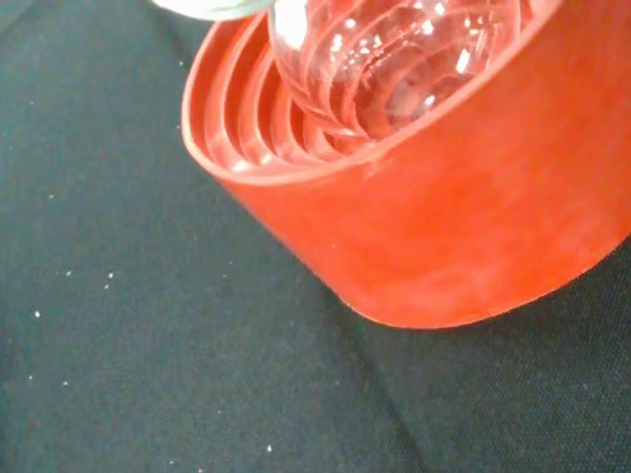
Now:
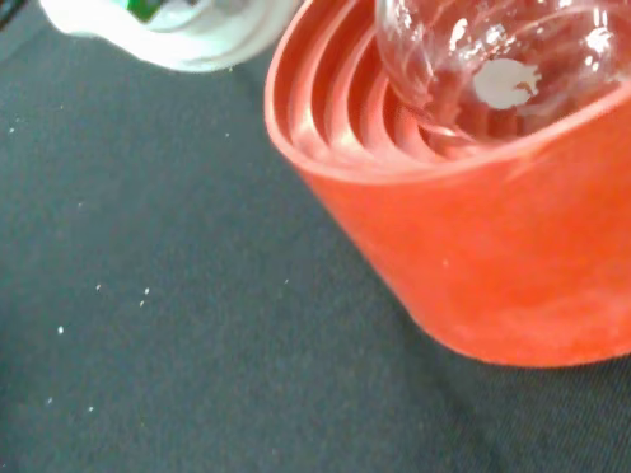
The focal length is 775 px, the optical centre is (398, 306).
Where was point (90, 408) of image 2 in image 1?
[65, 383]
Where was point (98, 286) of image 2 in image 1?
[69, 272]
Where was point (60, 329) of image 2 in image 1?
[37, 314]
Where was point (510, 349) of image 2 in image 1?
[404, 314]
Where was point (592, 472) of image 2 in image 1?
[467, 413]
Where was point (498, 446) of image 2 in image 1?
[396, 397]
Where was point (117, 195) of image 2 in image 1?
[84, 186]
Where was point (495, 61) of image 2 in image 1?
[373, 70]
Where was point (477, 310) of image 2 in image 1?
[370, 284]
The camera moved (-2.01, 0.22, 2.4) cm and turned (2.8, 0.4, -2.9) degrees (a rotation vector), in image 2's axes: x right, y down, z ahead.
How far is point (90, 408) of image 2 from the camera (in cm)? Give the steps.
Same point in image 1: (65, 383)
Lens distortion: small
Without the rotation = (65, 383) rotated by (-2.8, -0.4, 2.9) degrees = (52, 404)
Disparity in x = 52 - 90 = -38 px
Pixels from centre = 52 - 398 = -346 px
Depth = (focal length · move right - pixels from centre · move ahead) / disparity = (775 · (-2.01) - (-346) · 2.4) / (-38) = (-1557.75 - (-830.4)) / (-38) = -727.35 / (-38) = 19.1 cm
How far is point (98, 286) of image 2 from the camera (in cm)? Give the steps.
Same point in image 1: (69, 272)
Lens distortion: small
Without the rotation = (69, 272) rotated by (-2.8, -0.4, 2.9) degrees = (64, 293)
Disparity in x = 64 - 98 = -34 px
Pixels from centre = 64 - 398 = -334 px
Depth = (focal length · move right - pixels from centre · move ahead) / disparity = (775 · (-2.01) - (-334) · 2.4) / (-34) = (-1557.75 - (-801.6)) / (-34) = -756.15 / (-34) = 22.2 cm
